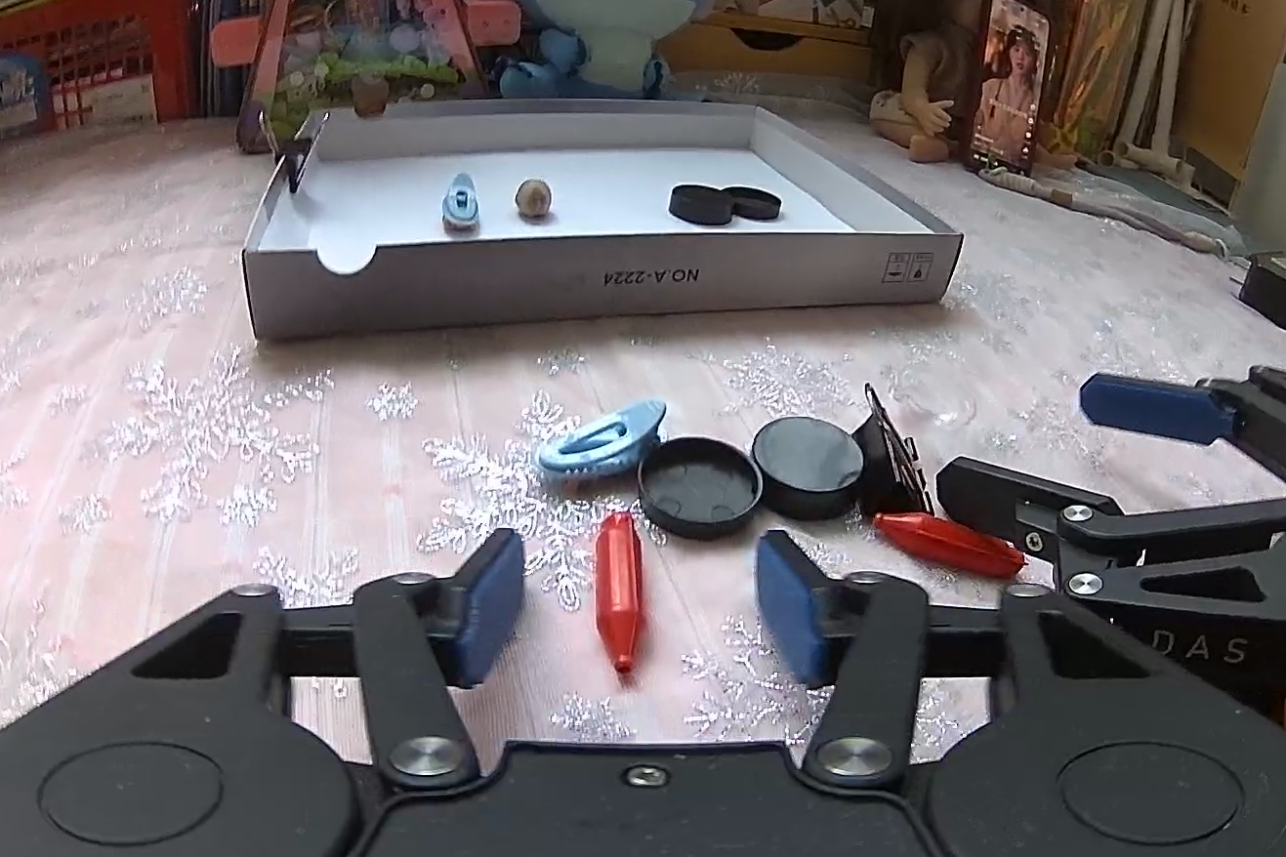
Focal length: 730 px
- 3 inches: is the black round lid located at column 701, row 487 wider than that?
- no
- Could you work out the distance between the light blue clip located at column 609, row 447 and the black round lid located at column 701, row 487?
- approx 2.7 centimetres
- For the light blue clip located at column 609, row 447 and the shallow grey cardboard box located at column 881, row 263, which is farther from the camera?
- It's the shallow grey cardboard box.
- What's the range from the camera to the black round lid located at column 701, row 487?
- It's about 19.6 centimetres away.
